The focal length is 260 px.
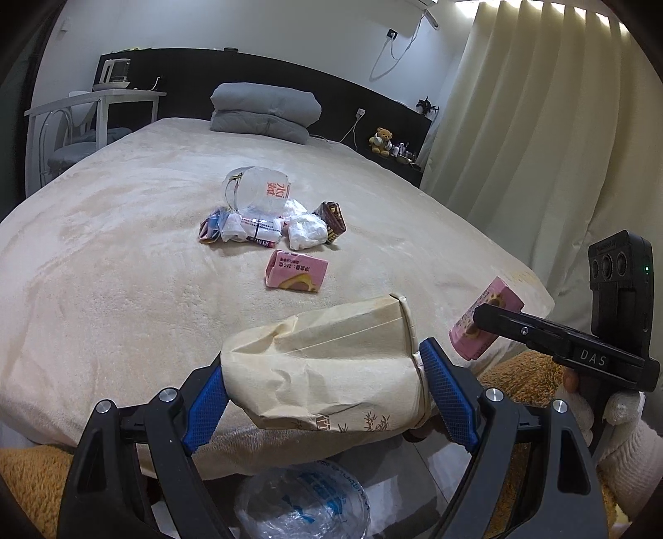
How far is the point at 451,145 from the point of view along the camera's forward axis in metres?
1.762

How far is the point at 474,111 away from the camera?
1520 mm

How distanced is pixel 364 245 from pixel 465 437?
38.6cm

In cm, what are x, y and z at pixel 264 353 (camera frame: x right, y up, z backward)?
(-2.9, -3.2, -10.0)

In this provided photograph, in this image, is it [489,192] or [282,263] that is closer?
[282,263]

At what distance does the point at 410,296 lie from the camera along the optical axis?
0.356 m

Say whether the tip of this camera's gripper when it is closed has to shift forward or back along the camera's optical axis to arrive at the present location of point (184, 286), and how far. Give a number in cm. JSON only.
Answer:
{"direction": "forward", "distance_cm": 9.3}

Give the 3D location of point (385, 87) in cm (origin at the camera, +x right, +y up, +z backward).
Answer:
(47.9, 171.7, -182.4)

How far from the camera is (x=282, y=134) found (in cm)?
138.2

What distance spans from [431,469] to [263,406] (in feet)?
2.568

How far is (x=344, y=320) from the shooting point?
10.6cm

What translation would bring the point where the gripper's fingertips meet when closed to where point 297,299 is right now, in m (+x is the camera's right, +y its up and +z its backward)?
(-0.039, 0.010, -0.149)

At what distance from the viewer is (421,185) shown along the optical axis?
2.131m

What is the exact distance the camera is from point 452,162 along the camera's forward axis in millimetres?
1811

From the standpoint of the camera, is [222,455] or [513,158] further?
[513,158]

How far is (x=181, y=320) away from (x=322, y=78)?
2124 millimetres

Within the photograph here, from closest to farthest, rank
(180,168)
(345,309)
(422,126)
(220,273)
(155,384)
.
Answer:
(345,309)
(155,384)
(220,273)
(180,168)
(422,126)

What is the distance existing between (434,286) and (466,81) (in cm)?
224.4

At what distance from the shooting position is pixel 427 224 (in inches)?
26.59

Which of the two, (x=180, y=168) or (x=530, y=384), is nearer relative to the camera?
(x=530, y=384)

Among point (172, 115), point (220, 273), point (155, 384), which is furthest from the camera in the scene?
point (172, 115)

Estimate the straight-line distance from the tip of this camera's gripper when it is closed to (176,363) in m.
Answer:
0.144

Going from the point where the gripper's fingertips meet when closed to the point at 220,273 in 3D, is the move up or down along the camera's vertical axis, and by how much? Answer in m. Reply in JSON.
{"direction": "up", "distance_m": 0.038}

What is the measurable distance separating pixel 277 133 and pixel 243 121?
0.229 meters

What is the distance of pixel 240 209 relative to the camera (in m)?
0.282

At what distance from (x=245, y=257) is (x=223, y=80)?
187.9cm

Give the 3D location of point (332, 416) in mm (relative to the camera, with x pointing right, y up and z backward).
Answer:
(0, -54, -89)
